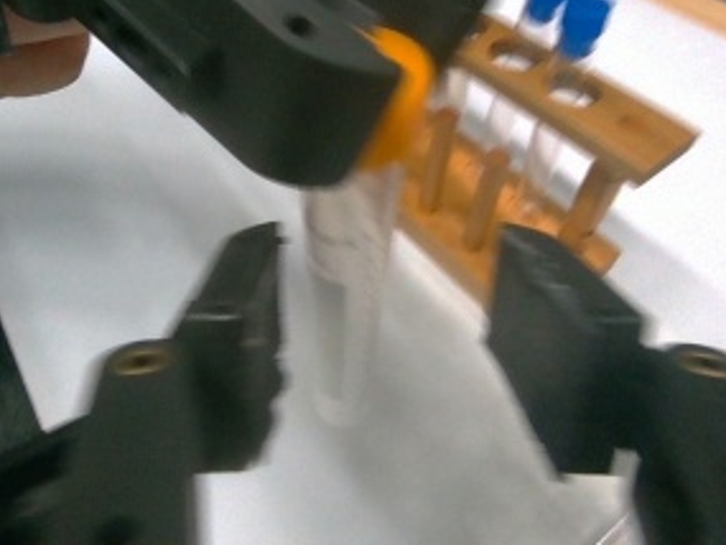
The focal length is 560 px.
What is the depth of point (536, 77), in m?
0.224
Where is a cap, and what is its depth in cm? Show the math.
Pixel: (587, 11)
Edges: (563, 18), (602, 31)
Size in the image = √((602 - 563)² + (31 - 18)²) = 41 px
Actual size ≈ 1.4 cm
Distance from the camera = focal length × actual size / size in the image = 560 × 1.4 / 41 = 19.1 cm
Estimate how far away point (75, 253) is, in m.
0.270
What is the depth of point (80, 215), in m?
0.286
